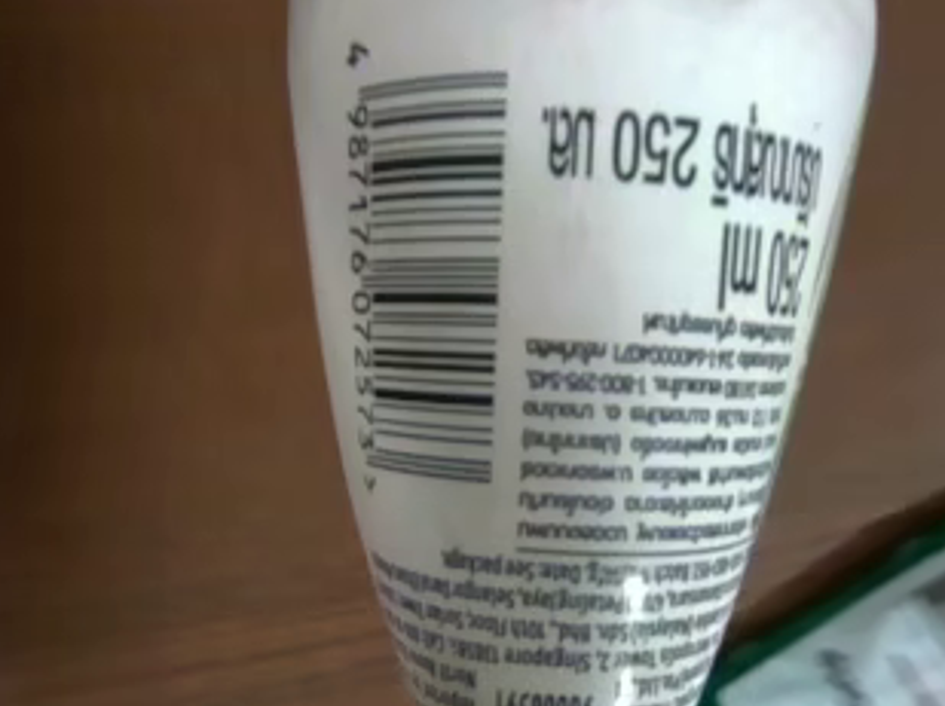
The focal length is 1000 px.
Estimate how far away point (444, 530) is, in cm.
7.1
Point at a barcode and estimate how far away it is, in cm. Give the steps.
Position in the image: (435, 114)
Edges: (434, 77), (434, 478)
Apparent span = 478 − 77 = 401 px
True span ≈ 2.7 cm
Distance = focal length × true span ÷ apparent span = 1000 × 2.7 ÷ 401 = 6.7 cm
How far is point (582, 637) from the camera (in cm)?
7.0
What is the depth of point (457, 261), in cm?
6.6
